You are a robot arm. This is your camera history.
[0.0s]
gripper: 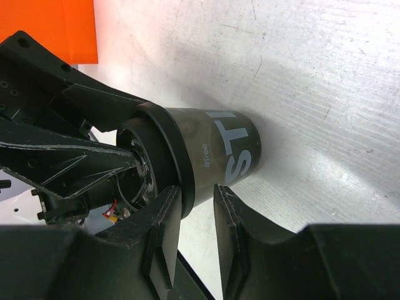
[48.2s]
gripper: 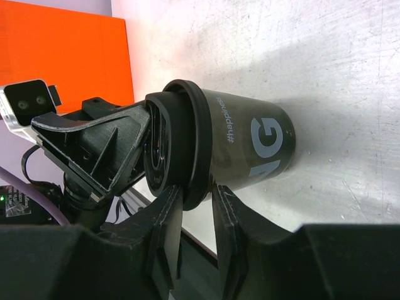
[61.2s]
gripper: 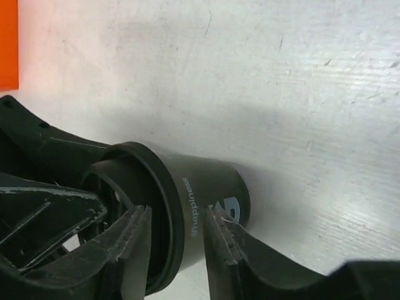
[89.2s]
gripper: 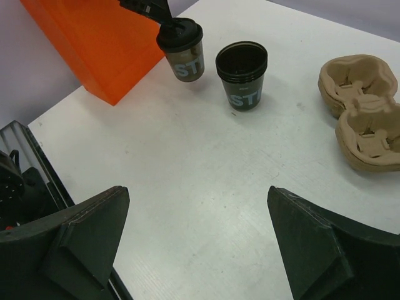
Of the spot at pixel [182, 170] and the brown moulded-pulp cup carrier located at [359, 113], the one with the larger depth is the spot at pixel [182, 170].
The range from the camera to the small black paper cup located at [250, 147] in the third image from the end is 161 millimetres.
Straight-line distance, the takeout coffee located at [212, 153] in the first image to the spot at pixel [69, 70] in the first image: 136 millimetres.
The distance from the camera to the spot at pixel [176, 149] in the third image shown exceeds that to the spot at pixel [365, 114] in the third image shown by 102 millimetres.
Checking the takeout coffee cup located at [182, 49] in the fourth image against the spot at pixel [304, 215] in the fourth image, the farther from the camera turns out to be the takeout coffee cup located at [182, 49] in the fourth image.
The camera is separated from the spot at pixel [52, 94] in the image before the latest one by 462 millimetres.
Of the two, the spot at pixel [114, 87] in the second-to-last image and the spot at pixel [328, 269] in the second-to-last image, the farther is the spot at pixel [114, 87] in the second-to-last image.
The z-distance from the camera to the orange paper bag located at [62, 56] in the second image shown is 477 millimetres.
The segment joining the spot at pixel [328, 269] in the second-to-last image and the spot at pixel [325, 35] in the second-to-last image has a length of 144 millimetres.
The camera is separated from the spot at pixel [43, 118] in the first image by 199 millimetres.
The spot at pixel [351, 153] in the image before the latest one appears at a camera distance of 205 millimetres.
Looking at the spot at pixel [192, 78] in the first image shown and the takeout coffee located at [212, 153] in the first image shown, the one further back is the spot at pixel [192, 78] in the first image shown.
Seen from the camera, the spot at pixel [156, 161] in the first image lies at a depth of 146 millimetres.
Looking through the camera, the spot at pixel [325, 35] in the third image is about 213 millimetres away.
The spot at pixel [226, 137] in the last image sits 475 millimetres from the camera.
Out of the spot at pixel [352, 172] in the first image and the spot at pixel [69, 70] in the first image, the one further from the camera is the spot at pixel [69, 70] in the first image.
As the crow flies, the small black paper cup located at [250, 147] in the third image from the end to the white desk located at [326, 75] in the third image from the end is 76 millimetres.
